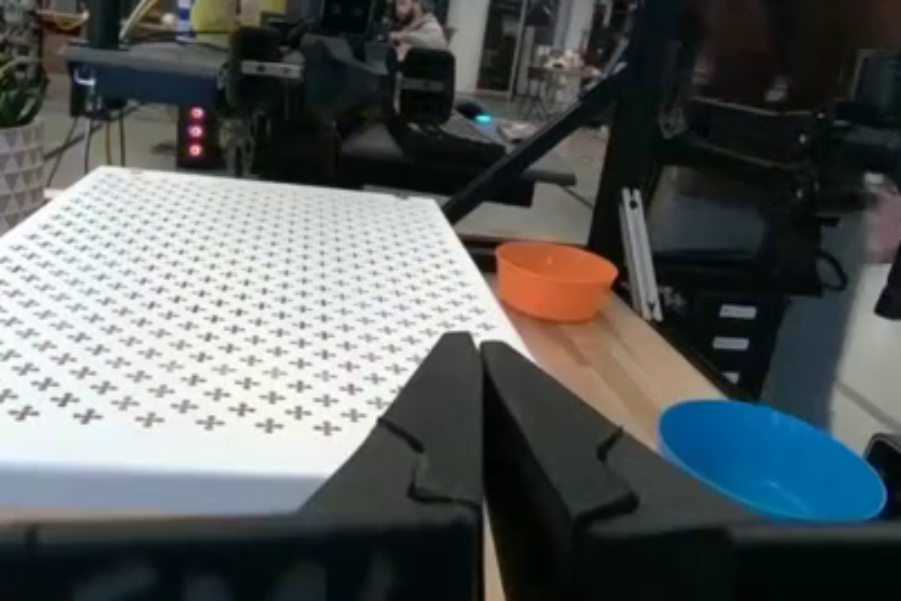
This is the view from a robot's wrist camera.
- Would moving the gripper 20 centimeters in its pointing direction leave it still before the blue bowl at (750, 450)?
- Yep.
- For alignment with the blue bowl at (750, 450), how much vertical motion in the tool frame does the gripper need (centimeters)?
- Down by 22 centimeters.
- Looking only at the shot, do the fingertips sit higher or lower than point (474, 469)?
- Higher.
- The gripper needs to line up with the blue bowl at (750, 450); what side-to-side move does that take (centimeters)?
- Right by 20 centimeters.
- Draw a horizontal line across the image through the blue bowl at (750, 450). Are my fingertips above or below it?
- Above.
